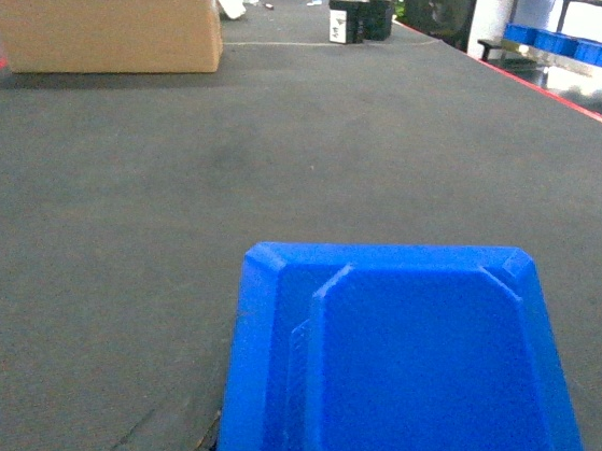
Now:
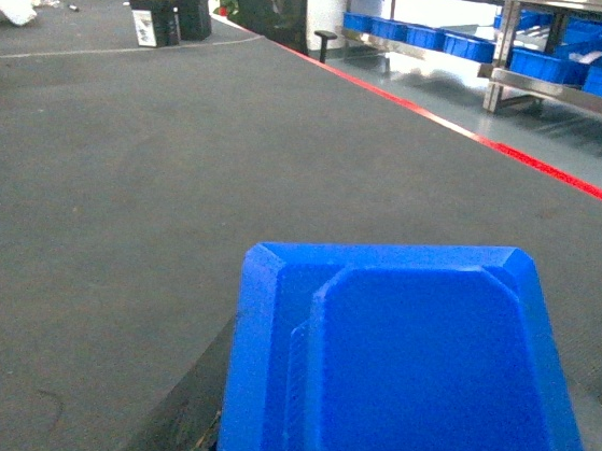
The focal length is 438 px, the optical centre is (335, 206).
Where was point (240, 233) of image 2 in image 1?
[453, 206]
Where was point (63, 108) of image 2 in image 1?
[282, 87]
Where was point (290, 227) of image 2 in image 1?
[497, 209]
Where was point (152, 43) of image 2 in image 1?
[342, 40]
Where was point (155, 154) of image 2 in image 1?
[365, 133]
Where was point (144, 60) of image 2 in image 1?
[338, 54]
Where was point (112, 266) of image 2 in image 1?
[352, 214]
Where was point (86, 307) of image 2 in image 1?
[340, 239]
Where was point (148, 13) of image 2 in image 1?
[343, 13]
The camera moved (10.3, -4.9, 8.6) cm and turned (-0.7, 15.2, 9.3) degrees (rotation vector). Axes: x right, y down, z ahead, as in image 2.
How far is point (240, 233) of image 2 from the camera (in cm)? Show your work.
Match in image 1: (453, 206)
Lens distortion: small
Without the rotation = (453, 206) rotated by (0.7, -15.2, -9.3) degrees = (333, 192)
Disparity in x = 333 - 240 = 93 px
Pixels from centre = 333 - 335 = -2 px
Depth = (focal length * move right - pixels from centre * move ahead) / disparity = (438 * 10.3 - (-2) * 8.6) / 93 = (4511.4 - (-17.2)) / 93 = 4528.6 / 93 = 48.7 cm
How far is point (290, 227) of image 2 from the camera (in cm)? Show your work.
Match in image 1: (497, 209)
Lens distortion: small
Without the rotation = (497, 209) rotated by (0.7, -15.2, -9.3) degrees = (373, 188)
Disparity in x = 373 - 290 = 83 px
Pixels from centre = 373 - 335 = 38 px
Depth = (focal length * move right - pixels from centre * move ahead) / disparity = (438 * 10.3 - 38 * 8.6) / 83 = (4511.4 - 326.8) / 83 = 4184.6 / 83 = 50.4 cm
